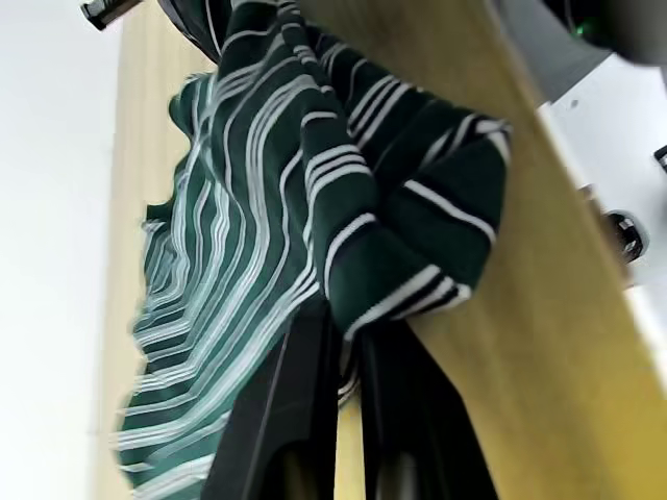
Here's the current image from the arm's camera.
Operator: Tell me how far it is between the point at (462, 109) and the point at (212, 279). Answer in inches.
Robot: 6.7 inches
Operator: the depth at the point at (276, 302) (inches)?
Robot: 5.6 inches
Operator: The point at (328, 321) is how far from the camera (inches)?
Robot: 2.7 inches
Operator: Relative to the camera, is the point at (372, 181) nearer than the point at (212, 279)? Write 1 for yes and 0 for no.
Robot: 1
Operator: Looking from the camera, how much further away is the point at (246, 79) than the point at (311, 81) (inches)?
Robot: 0.9 inches
